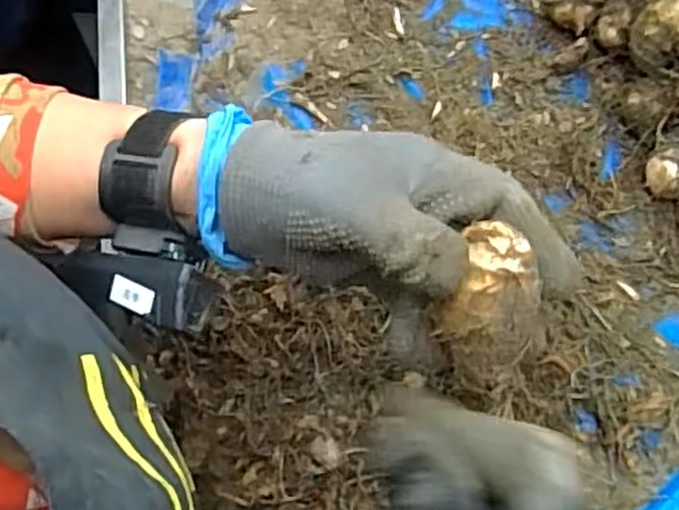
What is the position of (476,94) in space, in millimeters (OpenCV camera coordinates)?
(100, -117, 526)

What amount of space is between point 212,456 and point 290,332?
8.3 centimetres

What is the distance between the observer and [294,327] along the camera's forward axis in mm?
429

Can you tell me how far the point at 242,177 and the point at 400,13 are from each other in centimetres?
31.3

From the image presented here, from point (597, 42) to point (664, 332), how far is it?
0.213 m

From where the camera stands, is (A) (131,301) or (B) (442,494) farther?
(A) (131,301)

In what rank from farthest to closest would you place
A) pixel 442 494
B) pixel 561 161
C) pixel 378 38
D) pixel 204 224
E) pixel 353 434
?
pixel 378 38 > pixel 561 161 > pixel 353 434 > pixel 204 224 > pixel 442 494

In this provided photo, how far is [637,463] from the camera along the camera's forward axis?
0.432 metres

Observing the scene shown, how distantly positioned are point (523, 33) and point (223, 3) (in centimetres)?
23.7

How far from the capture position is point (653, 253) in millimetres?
471

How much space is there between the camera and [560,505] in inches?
8.60

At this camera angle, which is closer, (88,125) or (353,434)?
(88,125)

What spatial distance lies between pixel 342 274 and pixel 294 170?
5.9cm

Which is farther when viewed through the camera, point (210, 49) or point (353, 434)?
point (210, 49)

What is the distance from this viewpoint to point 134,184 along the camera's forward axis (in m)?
0.317

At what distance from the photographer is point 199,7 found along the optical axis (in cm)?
57.6

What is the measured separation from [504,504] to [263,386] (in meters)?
0.227

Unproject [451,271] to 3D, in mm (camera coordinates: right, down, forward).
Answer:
(39, 6, 255)

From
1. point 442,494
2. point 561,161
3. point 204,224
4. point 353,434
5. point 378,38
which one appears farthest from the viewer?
point 378,38

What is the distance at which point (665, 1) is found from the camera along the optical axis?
45.6cm

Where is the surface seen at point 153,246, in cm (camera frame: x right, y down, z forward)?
(-8.5, -0.4, 33.1)

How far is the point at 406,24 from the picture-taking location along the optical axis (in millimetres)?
551

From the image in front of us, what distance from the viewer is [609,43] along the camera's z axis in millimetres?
513
